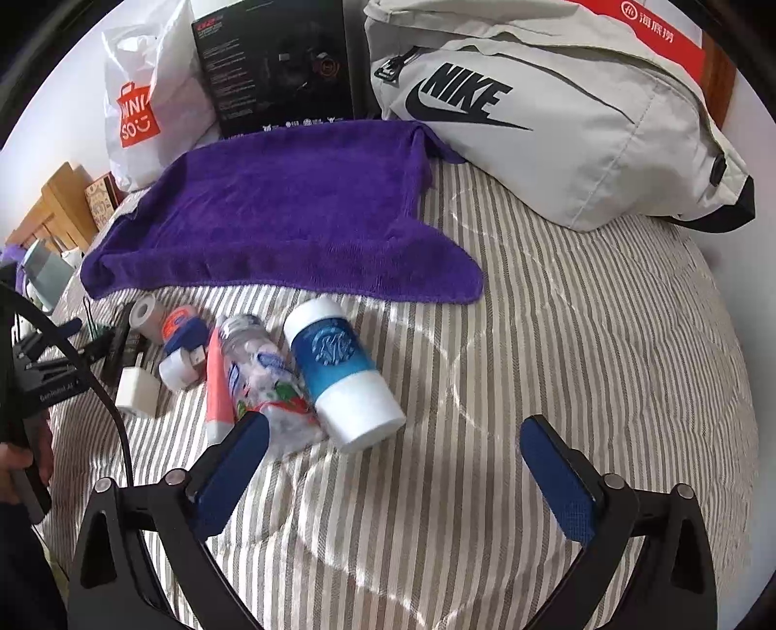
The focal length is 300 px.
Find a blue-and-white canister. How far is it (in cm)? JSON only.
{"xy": [357, 407], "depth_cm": 12.2}
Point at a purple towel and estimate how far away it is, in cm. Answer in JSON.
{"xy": [316, 206], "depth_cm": 23.4}
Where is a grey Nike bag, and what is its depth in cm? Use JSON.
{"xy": [548, 95], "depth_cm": 14.7}
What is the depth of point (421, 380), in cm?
16.0
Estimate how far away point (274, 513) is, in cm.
12.4
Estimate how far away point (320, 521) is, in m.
0.122
